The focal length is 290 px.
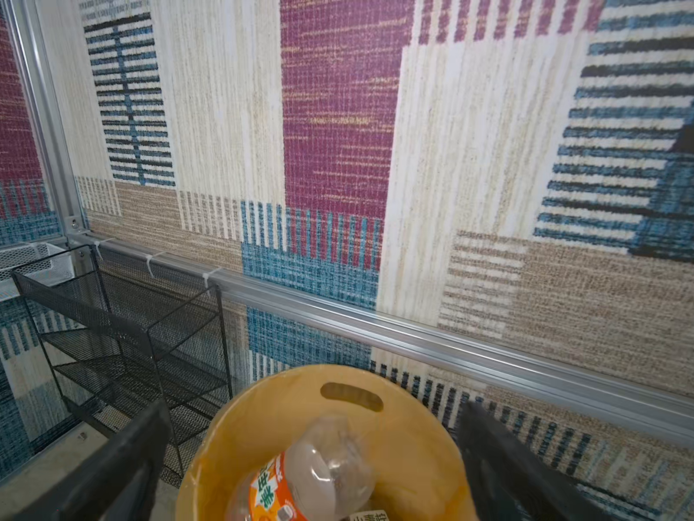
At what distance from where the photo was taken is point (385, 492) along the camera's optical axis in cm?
41.6

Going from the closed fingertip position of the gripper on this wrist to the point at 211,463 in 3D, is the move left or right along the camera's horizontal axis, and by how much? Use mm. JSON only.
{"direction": "left", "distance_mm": 123}

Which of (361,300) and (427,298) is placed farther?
(361,300)

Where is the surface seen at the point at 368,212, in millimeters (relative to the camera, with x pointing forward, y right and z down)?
(344, 22, -53)

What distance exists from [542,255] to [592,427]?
0.191 meters

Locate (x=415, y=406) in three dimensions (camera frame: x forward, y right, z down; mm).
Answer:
(367, 80, 164)

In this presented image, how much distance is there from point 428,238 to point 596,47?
0.606 feet

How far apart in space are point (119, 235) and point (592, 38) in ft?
2.278

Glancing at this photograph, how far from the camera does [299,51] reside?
0.307 m

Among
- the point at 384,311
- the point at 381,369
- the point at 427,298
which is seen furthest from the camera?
the point at 381,369

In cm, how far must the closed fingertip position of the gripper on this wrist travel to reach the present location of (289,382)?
32.1

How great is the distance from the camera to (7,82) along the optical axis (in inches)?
16.96

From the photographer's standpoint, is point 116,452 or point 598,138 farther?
point 598,138

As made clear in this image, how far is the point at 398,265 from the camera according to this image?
1.164ft

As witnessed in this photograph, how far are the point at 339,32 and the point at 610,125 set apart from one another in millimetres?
243

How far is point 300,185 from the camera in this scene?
0.361m

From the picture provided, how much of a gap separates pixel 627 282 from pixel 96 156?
0.747 m

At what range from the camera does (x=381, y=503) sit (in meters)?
0.417

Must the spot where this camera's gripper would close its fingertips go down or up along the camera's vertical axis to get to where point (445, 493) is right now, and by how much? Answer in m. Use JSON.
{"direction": "down", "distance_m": 0.178}

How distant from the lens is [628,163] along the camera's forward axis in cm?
25.8

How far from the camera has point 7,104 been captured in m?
0.436

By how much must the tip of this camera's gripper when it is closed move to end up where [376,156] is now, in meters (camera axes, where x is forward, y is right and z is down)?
(0.225, 0.041, -0.154)

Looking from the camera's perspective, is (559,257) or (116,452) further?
(559,257)

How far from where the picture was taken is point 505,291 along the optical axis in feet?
1.065

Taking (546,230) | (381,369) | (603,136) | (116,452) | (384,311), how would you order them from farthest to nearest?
(381,369) > (384,311) > (546,230) > (603,136) > (116,452)

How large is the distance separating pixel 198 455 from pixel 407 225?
11.84 inches

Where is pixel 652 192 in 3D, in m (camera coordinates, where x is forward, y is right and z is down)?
(0.260, 0.239, -0.050)
